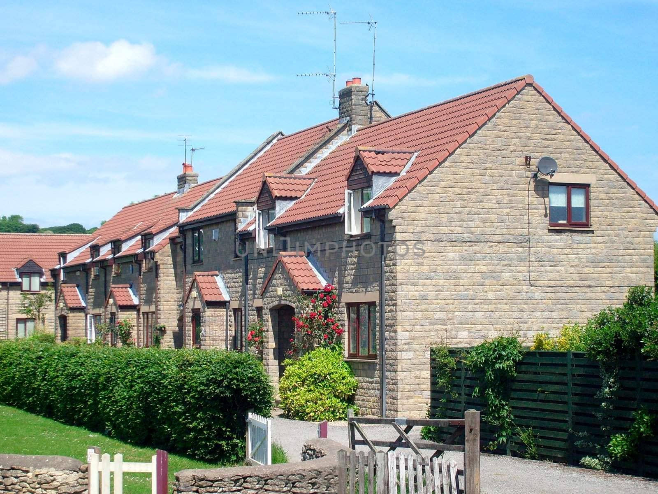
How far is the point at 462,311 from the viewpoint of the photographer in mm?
22281

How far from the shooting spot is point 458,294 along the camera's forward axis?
22281 mm

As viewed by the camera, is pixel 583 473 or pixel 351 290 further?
pixel 351 290

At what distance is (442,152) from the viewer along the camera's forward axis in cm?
2236

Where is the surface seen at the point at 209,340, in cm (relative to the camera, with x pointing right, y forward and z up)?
(-422, 3175, -330)

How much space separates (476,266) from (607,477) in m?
8.75

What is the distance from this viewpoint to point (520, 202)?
75.6 ft

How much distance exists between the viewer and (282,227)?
2727 centimetres

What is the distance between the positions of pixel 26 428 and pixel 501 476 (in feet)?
44.7

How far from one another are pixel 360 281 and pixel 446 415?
5.17m

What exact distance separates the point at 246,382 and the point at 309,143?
661 inches

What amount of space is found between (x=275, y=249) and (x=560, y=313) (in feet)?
30.4

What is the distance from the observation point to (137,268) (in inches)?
1649

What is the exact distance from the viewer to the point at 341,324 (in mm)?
24031

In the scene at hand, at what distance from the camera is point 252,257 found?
98.2 ft

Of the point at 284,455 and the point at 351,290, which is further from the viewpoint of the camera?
the point at 351,290

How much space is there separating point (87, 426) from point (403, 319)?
8640 millimetres

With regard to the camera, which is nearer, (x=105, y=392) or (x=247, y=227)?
(x=105, y=392)

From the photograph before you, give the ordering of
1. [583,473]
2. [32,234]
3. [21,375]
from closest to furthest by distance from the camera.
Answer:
[583,473] < [21,375] < [32,234]

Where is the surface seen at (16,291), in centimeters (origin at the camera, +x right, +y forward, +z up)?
(-2130, 6122, -304)

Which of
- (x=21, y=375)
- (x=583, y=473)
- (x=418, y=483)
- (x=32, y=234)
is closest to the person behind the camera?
(x=418, y=483)

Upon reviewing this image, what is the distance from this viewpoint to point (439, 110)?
25984mm

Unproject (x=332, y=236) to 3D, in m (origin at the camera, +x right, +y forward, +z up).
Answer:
(0.10, 24.88, 0.29)
